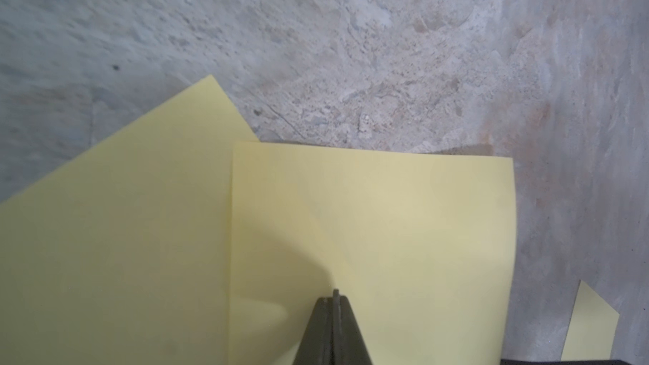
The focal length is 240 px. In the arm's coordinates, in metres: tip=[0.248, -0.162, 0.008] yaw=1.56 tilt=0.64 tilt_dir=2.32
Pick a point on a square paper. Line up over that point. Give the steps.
Square paper: at (372, 221)
Where the gripper would land: (333, 302)
Gap right in the picture ≈ 0.017 m
Gap up in the picture ≈ 0.029 m
Picture right, in the arm's axes = (cos(yaw), sin(yaw)) = (cos(1.56), sin(1.56)) = (0.011, 1.000)
Picture up, in the arm's axes = (-sin(yaw), cos(yaw)) = (-1.000, 0.011)
Move = gap right · picture right + gap up · picture up = 0.017 · (0.011, 1.000) + 0.029 · (-1.000, 0.011) = (-0.029, 0.017) m
Target = tip + move = (0.248, -0.162) + (-0.029, 0.017) = (0.219, -0.145) m
Length of the move = √((-0.029)² + 0.017²) = 0.034 m
Already lined up (within 0.02 m)? 0.034 ≥ 0.02, so no
